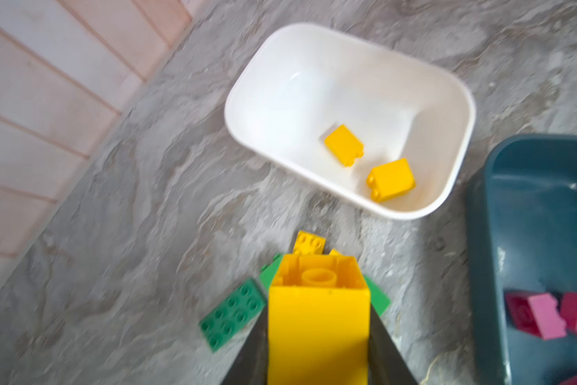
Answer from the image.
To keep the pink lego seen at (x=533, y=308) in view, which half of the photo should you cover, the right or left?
Left.

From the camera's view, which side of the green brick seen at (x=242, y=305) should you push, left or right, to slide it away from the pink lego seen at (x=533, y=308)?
Right.

